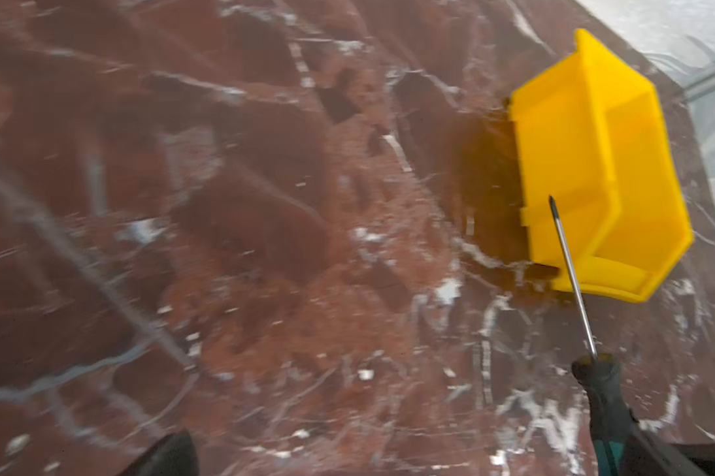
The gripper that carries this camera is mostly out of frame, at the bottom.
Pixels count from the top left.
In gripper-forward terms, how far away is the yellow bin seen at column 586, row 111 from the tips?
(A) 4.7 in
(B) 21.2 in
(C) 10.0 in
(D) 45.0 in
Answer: C
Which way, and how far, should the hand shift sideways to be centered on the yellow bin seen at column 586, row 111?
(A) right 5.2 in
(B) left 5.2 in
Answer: A
